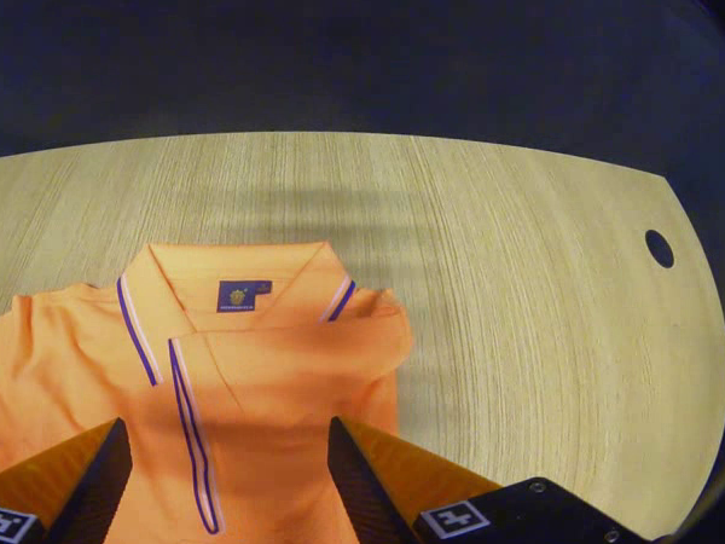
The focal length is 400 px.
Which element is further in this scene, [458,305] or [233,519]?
[458,305]

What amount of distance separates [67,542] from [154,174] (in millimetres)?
366

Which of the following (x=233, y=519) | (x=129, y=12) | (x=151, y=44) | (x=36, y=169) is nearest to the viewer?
(x=233, y=519)

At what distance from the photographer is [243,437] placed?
0.700 feet

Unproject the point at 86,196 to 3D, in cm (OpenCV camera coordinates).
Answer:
(-26.8, -8.9, 30.6)

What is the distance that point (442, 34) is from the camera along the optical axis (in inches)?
10.48

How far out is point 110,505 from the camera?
8.8 cm

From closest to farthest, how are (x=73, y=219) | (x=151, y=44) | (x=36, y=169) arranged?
1. (x=151, y=44)
2. (x=73, y=219)
3. (x=36, y=169)

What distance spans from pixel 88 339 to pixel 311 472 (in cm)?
18.9

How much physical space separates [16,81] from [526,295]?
0.537m

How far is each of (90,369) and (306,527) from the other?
192 mm

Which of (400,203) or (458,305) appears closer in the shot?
(458,305)

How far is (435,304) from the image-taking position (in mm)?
295

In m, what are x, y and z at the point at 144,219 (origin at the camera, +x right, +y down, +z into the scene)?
(-0.190, -0.054, 0.300)

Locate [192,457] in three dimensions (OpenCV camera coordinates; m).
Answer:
(-0.095, 0.133, 0.199)

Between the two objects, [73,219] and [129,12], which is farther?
[73,219]

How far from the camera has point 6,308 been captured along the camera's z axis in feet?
0.742

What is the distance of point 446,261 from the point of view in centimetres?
31.8

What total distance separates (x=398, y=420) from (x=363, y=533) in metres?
0.146

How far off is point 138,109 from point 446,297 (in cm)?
35.5

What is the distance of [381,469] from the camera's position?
112 mm

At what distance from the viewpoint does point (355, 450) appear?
4.99 inches

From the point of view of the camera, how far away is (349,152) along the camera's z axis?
377 mm
